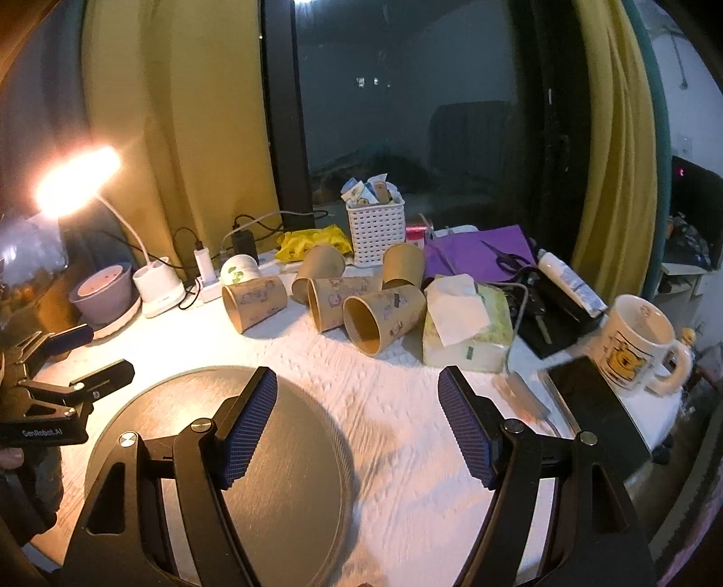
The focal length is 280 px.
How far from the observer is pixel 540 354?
0.880 feet

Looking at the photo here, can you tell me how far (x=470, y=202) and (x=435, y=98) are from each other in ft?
1.20

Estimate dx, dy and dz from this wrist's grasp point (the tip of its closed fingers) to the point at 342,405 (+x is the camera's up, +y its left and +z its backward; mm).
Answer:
(-72, 16, -134)

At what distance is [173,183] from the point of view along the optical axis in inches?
16.07

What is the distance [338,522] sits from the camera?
160 mm

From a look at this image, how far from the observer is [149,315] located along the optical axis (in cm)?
41.8

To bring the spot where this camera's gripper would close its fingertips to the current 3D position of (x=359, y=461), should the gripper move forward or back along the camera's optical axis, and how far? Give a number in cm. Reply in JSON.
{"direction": "forward", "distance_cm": 7.9}

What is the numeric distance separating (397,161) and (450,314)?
0.52m

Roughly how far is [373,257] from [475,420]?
0.43m

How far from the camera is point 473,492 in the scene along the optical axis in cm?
16.8

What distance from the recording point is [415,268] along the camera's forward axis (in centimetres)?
38.5

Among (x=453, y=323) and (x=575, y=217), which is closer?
(x=453, y=323)

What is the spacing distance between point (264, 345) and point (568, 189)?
3.177 ft

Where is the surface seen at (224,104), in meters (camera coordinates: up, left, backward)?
(0.325, 0.223, -0.348)

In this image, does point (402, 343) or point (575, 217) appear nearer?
point (402, 343)

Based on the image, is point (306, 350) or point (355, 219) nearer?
point (306, 350)

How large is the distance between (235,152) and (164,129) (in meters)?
0.16

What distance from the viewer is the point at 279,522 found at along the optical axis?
0.16 metres

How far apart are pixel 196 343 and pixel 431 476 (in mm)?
353

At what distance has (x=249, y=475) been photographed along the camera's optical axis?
0.636ft

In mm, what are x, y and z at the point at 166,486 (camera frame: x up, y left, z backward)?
(-180, 181, -170)

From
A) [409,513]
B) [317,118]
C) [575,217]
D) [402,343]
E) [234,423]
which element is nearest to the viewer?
[234,423]

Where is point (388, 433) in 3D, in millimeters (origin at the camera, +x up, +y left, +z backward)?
(-125, -29, -231)

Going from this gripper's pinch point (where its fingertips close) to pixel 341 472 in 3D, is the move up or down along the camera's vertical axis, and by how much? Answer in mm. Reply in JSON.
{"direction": "down", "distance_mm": 111}

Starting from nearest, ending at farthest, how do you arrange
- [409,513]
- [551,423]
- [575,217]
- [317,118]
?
[409,513], [551,423], [317,118], [575,217]

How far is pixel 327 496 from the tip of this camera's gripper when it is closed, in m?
0.14

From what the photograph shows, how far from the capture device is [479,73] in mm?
603
